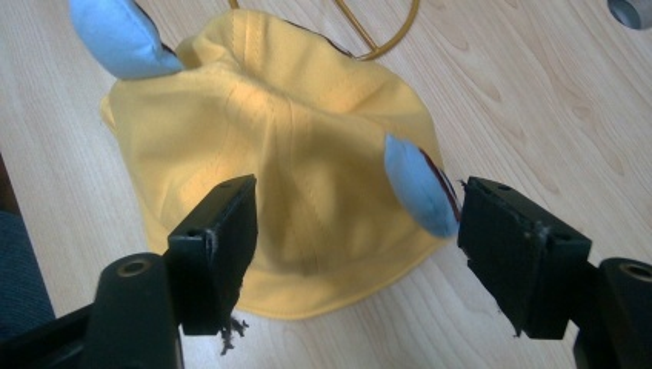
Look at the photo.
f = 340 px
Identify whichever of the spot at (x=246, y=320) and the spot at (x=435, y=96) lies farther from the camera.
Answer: spot at (x=435, y=96)
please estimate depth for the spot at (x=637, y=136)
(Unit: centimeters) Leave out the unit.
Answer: 27.2
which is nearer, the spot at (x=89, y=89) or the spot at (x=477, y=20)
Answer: spot at (x=89, y=89)
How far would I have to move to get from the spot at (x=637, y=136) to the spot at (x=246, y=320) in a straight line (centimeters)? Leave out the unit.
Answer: 33.7
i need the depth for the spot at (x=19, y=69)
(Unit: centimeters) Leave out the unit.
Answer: 24.2
